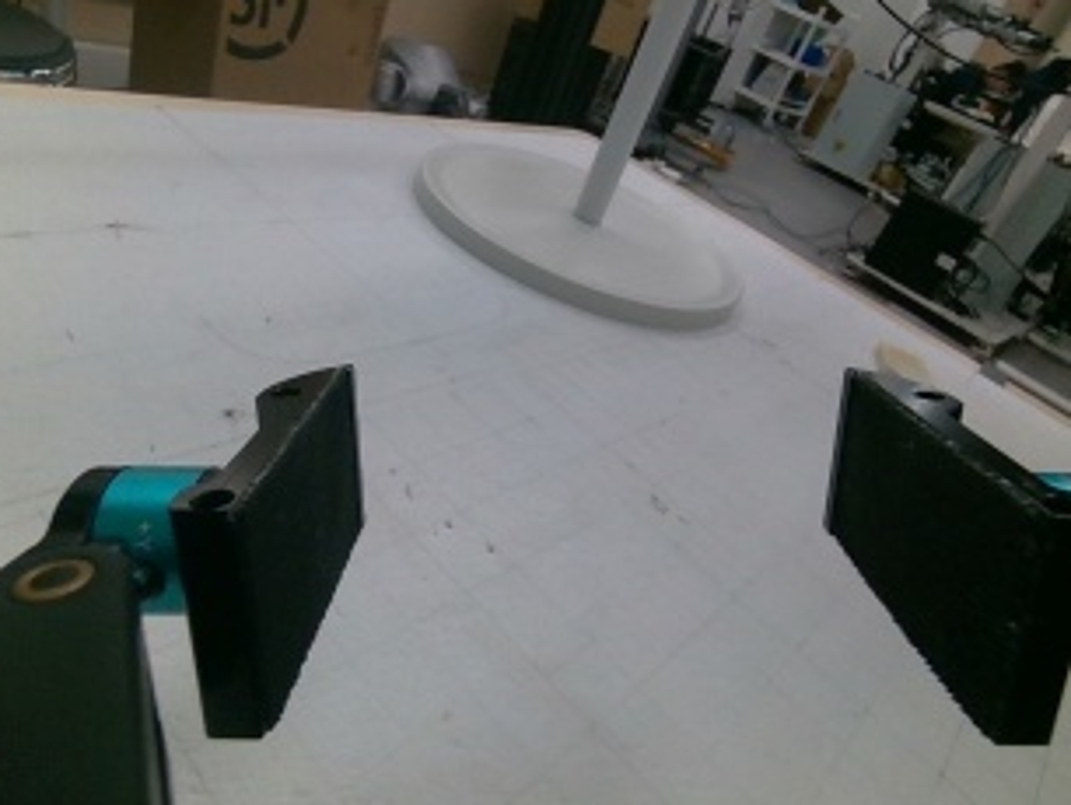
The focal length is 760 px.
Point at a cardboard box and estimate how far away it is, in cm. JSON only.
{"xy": [260, 33], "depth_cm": 165.3}
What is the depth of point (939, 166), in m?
3.75
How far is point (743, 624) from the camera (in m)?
0.23
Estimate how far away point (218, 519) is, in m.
0.07
